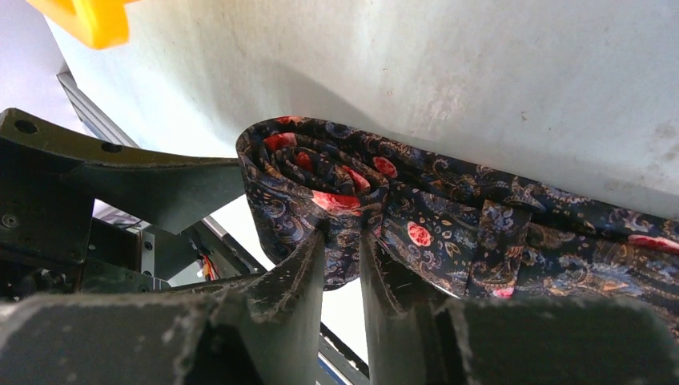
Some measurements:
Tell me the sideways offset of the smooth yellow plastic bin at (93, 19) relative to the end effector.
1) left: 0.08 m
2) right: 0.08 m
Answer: 1) left: 0.08 m
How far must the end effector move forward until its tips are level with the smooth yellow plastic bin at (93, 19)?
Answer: 0.03 m
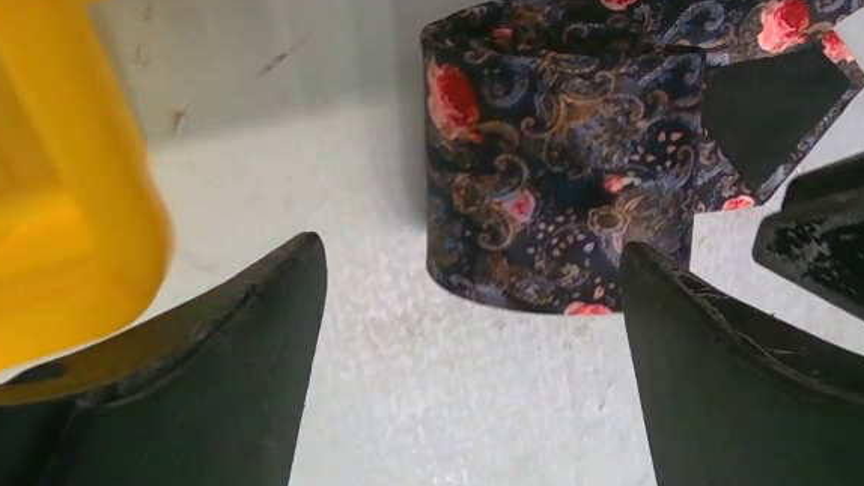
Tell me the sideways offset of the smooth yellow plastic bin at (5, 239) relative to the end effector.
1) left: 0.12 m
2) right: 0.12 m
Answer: 1) left: 0.12 m
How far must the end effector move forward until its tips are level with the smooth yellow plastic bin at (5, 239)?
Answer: 0.01 m
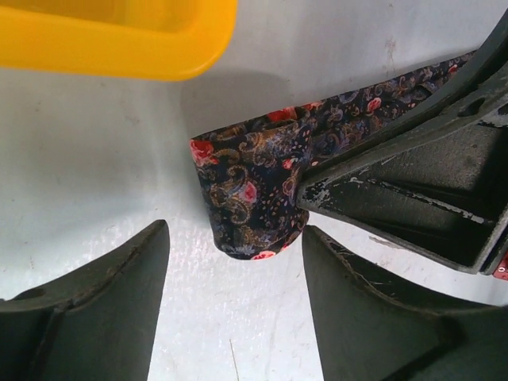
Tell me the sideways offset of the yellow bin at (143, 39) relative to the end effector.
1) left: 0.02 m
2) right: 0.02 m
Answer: 1) left: 0.02 m
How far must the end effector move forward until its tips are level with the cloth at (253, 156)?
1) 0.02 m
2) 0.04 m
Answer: 1) 0.02 m
